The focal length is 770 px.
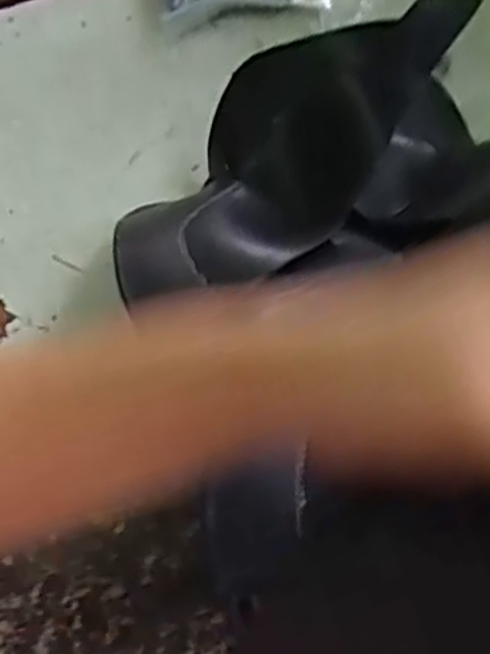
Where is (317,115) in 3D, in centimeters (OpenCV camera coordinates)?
(3.9, -11.2, 44.6)

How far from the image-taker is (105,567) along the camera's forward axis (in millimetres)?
339

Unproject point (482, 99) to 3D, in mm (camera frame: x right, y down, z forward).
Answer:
(148, -137, 510)

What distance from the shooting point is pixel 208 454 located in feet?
0.775

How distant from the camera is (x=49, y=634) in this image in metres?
0.322

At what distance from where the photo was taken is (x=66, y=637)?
1.049ft

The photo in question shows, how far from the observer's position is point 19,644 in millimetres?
321

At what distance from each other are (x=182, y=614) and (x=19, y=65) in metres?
0.425

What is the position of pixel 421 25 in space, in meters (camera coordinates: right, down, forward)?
(0.089, -0.147, 0.418)

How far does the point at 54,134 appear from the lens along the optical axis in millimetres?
543

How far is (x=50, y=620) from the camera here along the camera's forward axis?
32.6 cm

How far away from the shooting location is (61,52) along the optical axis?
0.598 m

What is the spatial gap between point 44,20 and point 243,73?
196mm

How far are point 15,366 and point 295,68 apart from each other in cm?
26.8

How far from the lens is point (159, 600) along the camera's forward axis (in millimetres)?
330

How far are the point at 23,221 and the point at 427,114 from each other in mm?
247
